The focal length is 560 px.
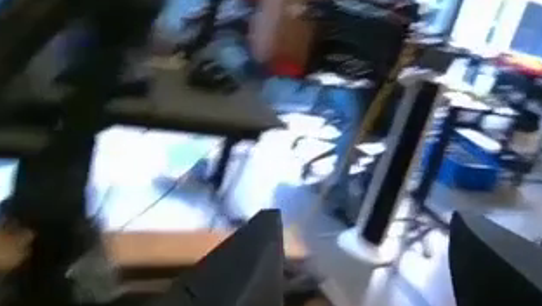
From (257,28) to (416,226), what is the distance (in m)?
1.504

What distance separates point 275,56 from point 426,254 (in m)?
1.330

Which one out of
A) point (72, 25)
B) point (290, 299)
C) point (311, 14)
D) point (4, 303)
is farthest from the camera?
point (311, 14)

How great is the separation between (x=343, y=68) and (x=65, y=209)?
7.208ft

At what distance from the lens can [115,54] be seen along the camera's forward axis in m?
0.590

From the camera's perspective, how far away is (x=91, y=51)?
1.908ft

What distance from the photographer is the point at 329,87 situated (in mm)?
2762

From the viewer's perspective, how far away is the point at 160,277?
32.09 inches

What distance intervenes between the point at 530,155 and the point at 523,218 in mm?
710

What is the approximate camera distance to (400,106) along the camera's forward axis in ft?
8.727

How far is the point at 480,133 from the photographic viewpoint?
13.393 ft

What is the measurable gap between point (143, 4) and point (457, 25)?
3885 millimetres

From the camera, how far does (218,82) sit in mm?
1237

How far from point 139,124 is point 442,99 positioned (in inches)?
73.34

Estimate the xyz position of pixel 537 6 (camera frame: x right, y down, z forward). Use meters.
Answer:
(2.052, -1.131, 4.142)

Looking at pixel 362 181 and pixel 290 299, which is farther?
pixel 362 181

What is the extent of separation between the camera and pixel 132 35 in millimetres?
589

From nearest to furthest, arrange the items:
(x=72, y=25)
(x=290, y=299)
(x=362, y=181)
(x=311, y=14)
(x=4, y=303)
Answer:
(x=72, y=25), (x=4, y=303), (x=290, y=299), (x=311, y=14), (x=362, y=181)

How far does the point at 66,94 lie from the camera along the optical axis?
595 mm

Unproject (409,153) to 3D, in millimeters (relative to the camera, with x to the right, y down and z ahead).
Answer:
(672, 4, 2695)

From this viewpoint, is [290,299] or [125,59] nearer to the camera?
[125,59]

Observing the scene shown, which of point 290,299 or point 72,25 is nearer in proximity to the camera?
point 72,25

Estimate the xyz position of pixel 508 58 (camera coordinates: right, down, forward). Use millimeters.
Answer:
(1754, -700, 4016)
